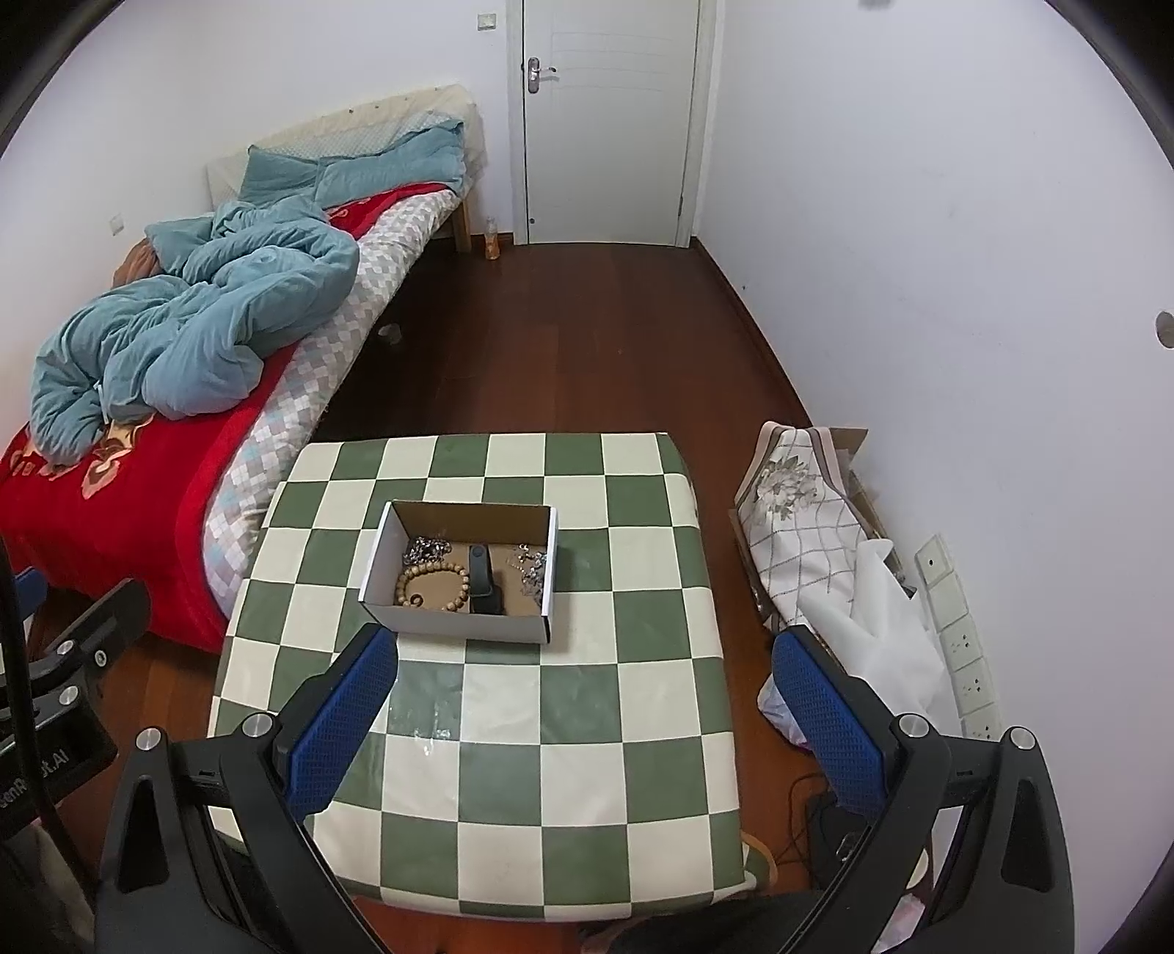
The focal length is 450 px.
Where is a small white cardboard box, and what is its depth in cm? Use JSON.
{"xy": [456, 624], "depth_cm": 40.5}
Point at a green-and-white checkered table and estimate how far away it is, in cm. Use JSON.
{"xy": [588, 734], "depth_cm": 38.2}
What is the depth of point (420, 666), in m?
0.41
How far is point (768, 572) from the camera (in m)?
0.78
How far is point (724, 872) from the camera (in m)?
0.29
